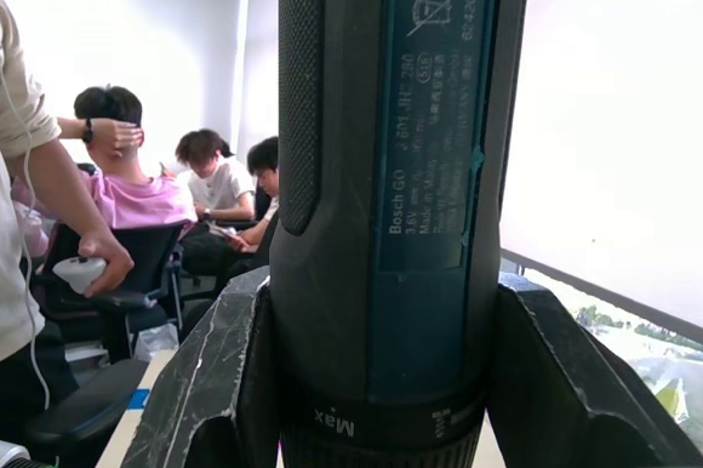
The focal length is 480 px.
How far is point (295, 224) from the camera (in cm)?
6.9
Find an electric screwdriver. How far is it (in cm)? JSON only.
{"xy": [400, 29], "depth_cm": 5.8}
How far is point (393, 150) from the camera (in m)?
0.061
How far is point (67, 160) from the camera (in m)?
0.861
